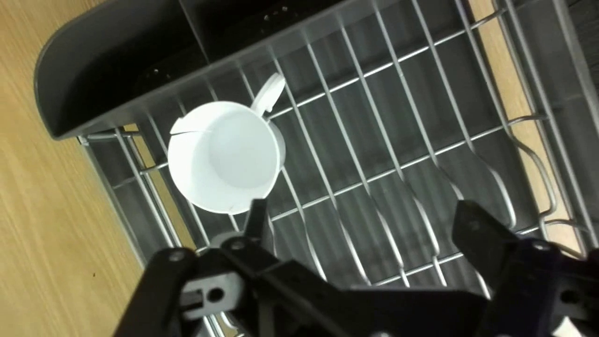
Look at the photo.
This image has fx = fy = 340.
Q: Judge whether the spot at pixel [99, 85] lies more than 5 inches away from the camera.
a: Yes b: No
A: a: Yes
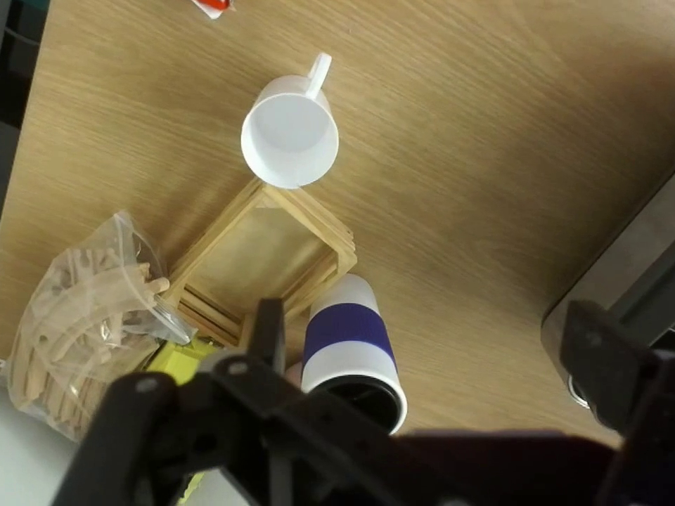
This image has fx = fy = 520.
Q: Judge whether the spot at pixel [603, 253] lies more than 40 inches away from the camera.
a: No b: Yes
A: a: No
